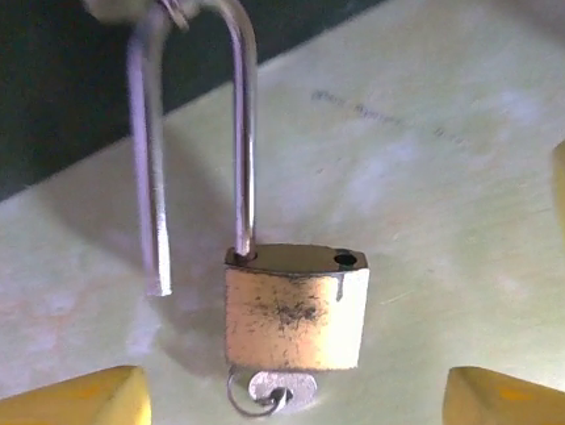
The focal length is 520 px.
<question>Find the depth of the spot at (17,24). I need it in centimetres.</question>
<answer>8.1 cm</answer>
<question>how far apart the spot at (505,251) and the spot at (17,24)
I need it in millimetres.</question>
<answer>109 mm</answer>
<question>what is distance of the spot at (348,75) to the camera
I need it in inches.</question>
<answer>5.1 in</answer>
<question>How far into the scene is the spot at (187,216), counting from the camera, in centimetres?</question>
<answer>13.4 cm</answer>
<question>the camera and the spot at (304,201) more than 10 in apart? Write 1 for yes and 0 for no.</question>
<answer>0</answer>
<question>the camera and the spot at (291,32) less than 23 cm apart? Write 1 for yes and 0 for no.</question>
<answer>1</answer>
